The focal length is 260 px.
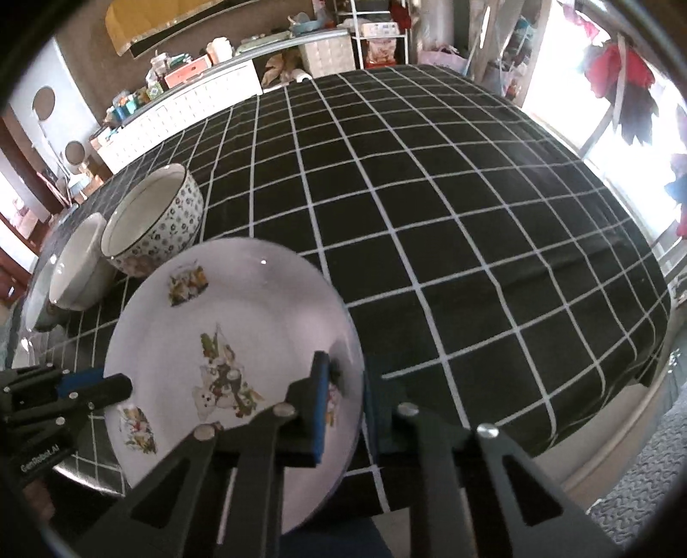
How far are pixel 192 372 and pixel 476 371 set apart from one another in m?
0.173

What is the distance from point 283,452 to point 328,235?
0.152 m

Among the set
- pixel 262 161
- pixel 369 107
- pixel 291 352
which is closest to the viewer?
pixel 291 352

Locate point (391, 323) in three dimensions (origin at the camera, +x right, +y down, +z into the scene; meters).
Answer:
(0.028, 0.019, 0.151)

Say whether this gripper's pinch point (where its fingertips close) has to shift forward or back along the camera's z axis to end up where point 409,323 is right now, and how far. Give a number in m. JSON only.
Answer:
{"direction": "forward", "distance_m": 0.020}

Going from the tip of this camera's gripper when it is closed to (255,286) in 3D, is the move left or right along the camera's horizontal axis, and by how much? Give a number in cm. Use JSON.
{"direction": "left", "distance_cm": 5.5}

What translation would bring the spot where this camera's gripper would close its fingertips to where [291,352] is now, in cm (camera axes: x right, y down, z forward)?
(-3.0, -0.3, 1.1)

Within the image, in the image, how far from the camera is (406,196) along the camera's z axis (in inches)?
7.70

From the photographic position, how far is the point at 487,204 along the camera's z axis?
18.3 cm

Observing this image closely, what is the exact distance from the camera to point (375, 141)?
0.238 meters

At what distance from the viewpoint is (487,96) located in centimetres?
28.6

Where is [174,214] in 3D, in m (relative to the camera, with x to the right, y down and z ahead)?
(-0.124, -0.056, 0.158)

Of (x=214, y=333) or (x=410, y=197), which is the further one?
(x=410, y=197)

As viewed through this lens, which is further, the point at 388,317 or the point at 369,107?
the point at 369,107

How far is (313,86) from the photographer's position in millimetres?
353

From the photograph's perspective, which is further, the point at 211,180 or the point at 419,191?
the point at 211,180

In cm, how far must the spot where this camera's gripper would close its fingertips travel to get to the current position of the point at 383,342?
2.8

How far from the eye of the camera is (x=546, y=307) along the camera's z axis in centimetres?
13.8

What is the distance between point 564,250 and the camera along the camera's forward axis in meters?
0.154

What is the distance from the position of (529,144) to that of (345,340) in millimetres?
317

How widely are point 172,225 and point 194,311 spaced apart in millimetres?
66

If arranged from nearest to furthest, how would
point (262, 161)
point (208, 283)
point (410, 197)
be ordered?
point (208, 283)
point (410, 197)
point (262, 161)

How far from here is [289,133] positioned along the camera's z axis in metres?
0.273

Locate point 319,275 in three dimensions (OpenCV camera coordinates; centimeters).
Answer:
(-1.2, -0.8, 13.0)

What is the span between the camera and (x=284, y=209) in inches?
8.17

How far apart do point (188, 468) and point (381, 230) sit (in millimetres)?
176

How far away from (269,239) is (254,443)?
0.524ft
